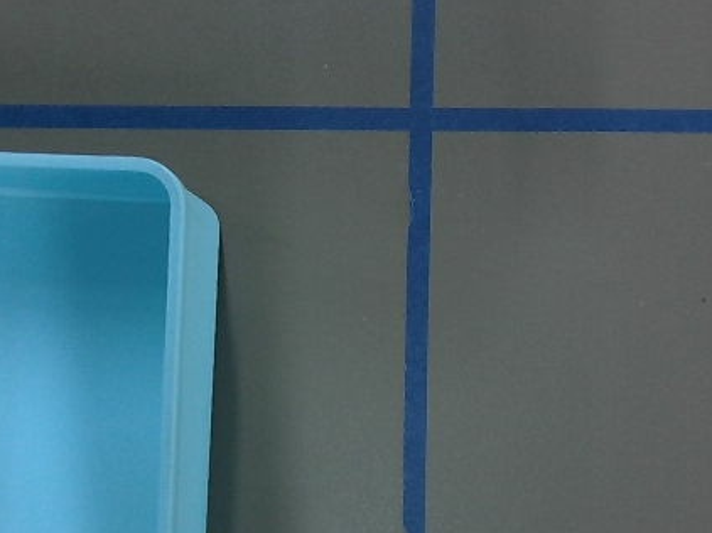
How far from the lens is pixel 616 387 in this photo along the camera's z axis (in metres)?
0.352

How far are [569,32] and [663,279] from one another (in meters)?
0.119

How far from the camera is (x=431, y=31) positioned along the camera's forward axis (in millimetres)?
349

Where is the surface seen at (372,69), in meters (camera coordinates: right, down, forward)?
(0.007, -0.088, 0.350)

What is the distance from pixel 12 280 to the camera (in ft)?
1.159

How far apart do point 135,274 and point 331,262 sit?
0.290 ft

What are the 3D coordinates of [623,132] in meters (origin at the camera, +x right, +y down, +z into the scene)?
(0.120, -0.060, 0.349)

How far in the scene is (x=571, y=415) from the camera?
1.158 feet

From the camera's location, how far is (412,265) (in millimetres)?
352

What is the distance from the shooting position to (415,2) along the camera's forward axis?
349 mm

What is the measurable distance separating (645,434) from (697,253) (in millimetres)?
85

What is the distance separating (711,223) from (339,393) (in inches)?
7.26

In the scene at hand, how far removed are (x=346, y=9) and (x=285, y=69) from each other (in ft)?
0.125

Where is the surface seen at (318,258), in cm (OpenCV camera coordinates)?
(-1.7, -0.3, 35.3)

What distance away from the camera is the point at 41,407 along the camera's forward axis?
354 millimetres

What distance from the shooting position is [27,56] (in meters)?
0.352

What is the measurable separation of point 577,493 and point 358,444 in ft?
0.337

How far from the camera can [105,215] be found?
13.85 inches
